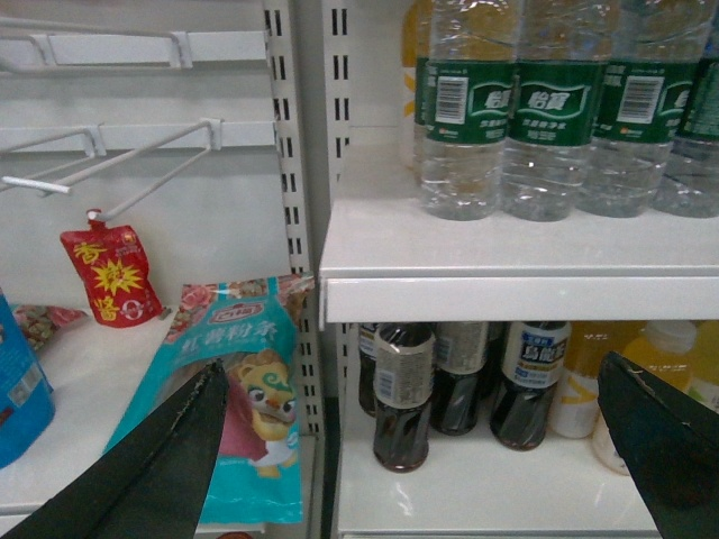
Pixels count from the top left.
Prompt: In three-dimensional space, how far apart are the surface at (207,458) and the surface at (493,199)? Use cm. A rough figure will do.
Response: 33 cm

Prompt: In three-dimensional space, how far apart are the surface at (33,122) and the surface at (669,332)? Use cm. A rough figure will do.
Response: 76 cm

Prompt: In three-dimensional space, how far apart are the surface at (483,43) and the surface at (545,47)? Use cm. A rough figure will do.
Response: 4 cm

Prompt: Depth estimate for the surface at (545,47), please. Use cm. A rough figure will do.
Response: 31 cm

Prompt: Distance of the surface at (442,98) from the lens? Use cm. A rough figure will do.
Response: 33 cm

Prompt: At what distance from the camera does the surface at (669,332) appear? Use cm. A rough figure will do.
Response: 42 cm

